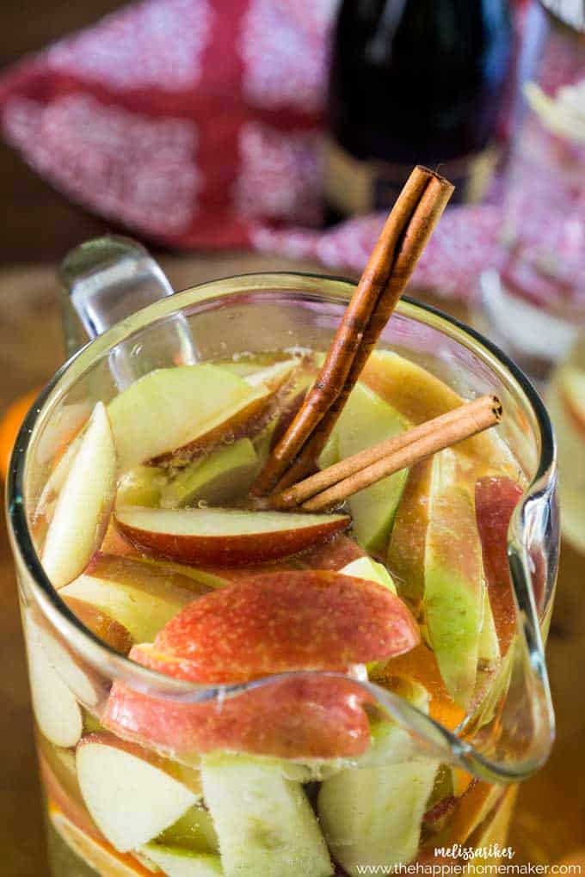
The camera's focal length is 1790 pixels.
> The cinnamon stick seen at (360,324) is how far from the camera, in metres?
0.419 m
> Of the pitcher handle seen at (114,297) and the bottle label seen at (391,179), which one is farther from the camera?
the bottle label
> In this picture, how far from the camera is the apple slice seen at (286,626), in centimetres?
37.5 cm
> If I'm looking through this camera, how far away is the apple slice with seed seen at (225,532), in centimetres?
40.9 cm
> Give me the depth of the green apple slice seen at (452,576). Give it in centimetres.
40.8 cm
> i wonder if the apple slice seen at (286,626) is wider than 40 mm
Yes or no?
no
